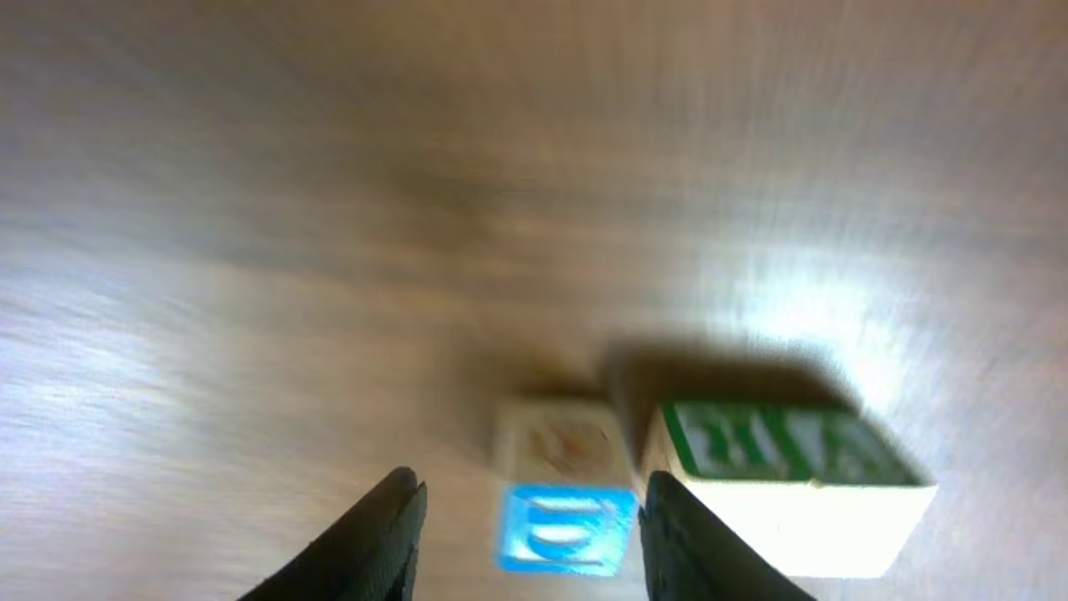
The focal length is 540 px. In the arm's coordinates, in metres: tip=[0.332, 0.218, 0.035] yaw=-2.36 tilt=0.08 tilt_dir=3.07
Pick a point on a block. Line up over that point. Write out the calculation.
Block: pixel (569, 499)
Going straight down, the gripper lands at: (521, 361)
Offset right in the picture ≈ 0.009 m
Offset up in the picture ≈ -0.015 m
Picture right, in the arm's axes = (cos(yaw), sin(yaw)) = (cos(-2.36), sin(-2.36)) = (-0.710, -0.704)
Picture up, in the arm's axes = (-sin(yaw), cos(yaw)) = (0.704, -0.710)
Move = offset right × picture right + offset up × picture up = 0.009 × (-0.710, -0.704) + (-0.015) × (0.704, -0.710) = (-0.017, 0.004) m
Target = tip + move = (0.332, 0.218) + (-0.017, 0.004) = (0.315, 0.222) m
Distance to move = √((-0.017)² + 0.004²) = 0.017 m
Lined up before the move (within 0.02 m)? 0.017 < 0.02, so yes
